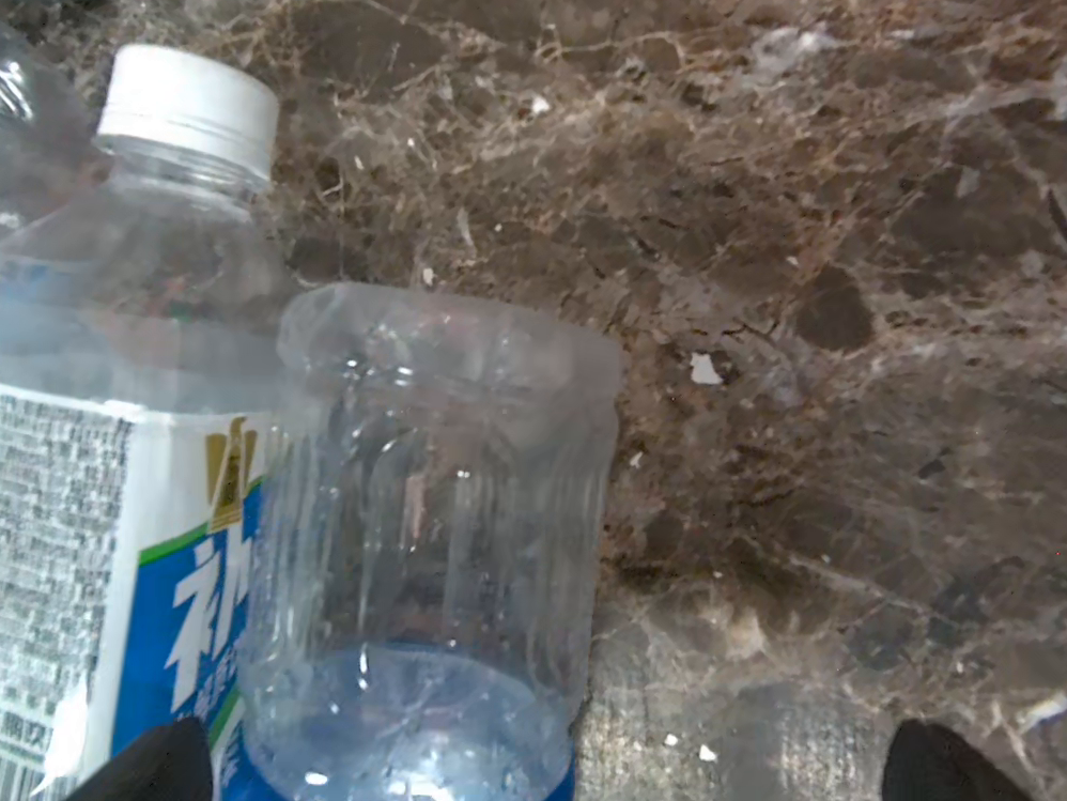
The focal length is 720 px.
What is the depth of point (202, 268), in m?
0.14
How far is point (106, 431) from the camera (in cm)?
11.1
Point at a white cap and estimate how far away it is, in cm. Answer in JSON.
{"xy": [189, 103], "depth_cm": 13.1}
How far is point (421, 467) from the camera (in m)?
0.12
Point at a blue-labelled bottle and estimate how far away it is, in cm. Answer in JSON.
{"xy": [382, 633], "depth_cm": 11.5}
